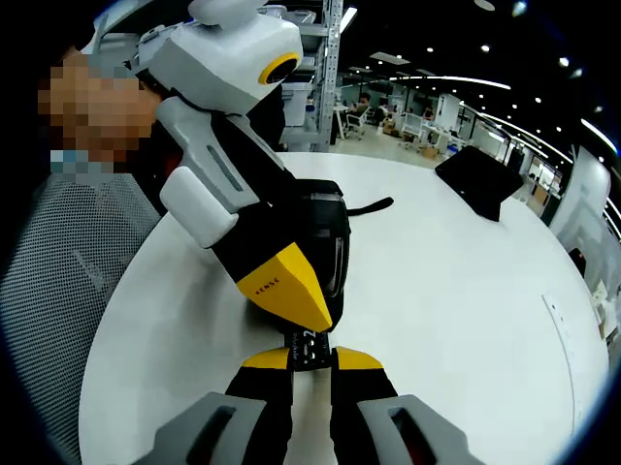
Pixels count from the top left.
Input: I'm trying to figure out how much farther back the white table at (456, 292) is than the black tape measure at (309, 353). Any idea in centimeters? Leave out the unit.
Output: 6.6
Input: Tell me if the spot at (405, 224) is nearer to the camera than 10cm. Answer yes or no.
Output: No.
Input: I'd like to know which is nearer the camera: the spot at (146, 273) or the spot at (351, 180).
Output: spot at (146, 273)
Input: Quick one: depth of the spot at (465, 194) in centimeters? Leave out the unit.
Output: 35.7
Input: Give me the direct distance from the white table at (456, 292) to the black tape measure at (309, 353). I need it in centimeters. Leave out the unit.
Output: 16.7
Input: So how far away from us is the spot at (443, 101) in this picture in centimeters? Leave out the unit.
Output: 347.2
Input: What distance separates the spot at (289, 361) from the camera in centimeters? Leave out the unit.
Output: 8.9
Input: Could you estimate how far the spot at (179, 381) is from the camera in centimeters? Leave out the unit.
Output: 9.9
